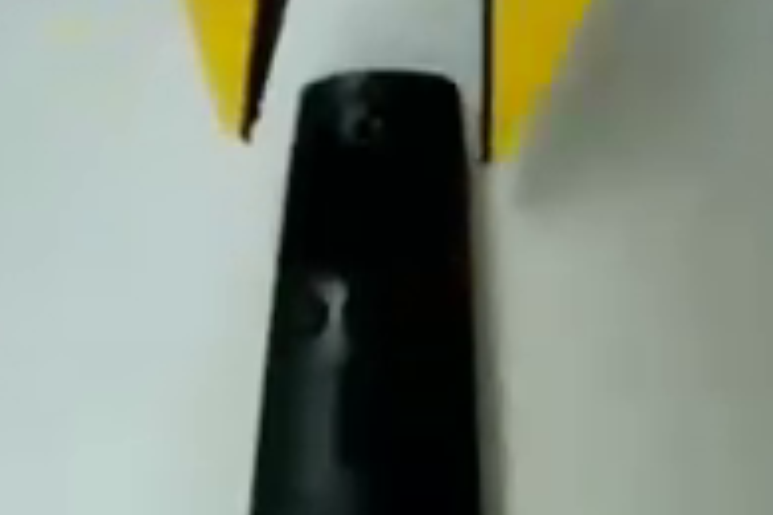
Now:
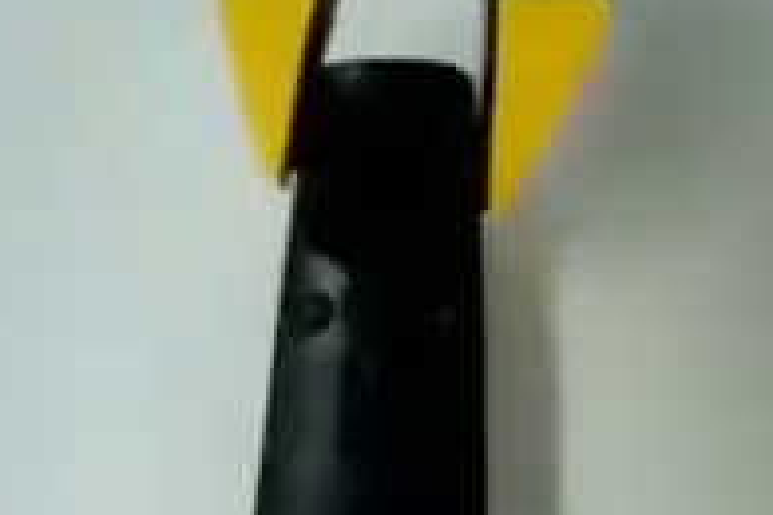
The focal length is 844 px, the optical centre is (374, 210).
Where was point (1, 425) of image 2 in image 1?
out of view
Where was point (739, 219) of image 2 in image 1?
[658, 191]
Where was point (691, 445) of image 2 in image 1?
[580, 426]
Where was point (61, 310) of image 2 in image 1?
out of view
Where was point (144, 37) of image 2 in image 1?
out of view
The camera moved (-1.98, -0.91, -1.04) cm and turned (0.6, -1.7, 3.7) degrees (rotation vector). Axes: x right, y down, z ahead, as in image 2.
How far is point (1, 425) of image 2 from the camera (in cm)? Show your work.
Same point in image 1: out of view, so can't triangulate
Depth by eye: about 18.6 cm
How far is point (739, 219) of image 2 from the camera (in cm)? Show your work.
Same point in image 1: (658, 191)
Lens distortion: too large to triangulate
Depth by eye: about 19.7 cm
